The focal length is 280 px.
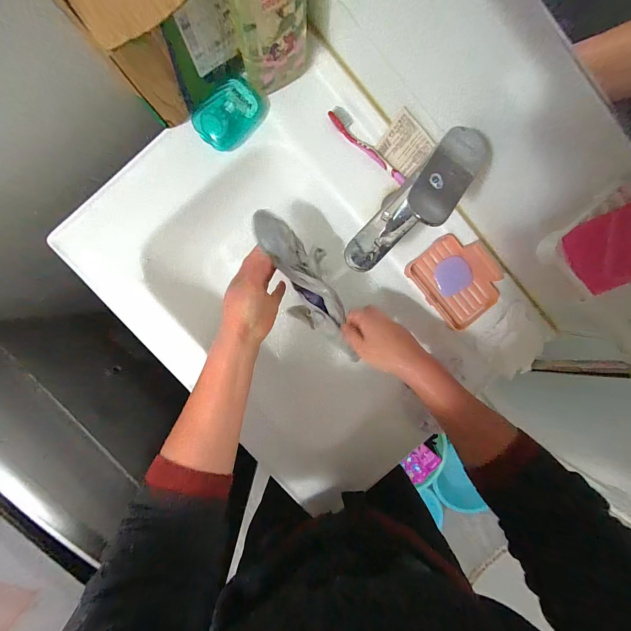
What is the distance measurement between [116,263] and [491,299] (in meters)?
0.55

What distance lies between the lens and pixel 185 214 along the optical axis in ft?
1.38

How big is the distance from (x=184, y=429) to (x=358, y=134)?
44.1 cm

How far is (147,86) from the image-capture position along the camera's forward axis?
318mm

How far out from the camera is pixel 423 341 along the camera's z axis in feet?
1.51

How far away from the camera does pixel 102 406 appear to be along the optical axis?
50.8 cm

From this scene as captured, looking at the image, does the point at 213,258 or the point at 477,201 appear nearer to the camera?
the point at 477,201

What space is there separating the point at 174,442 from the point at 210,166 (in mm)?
363

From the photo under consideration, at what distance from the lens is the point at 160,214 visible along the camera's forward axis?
0.41 m

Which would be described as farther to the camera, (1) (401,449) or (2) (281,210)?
(2) (281,210)

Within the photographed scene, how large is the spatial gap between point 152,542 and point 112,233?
382 mm

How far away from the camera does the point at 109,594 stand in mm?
231

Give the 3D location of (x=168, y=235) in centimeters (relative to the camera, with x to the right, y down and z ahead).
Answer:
(-22.1, -12.1, 42.3)

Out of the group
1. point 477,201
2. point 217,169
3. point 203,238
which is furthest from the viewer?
point 203,238

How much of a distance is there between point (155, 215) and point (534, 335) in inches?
22.56

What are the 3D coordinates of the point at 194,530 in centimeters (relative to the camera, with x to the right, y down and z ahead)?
(-12.7, 22.6, 29.5)

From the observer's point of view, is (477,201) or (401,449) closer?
(477,201)

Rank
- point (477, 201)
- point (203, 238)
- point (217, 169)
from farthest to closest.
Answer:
point (203, 238) > point (217, 169) > point (477, 201)

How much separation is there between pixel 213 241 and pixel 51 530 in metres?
0.41

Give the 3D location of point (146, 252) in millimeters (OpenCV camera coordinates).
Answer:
(-250, -93, 416)

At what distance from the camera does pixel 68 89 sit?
0.47 meters

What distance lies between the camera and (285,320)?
0.51 metres

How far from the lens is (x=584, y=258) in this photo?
0.22 metres
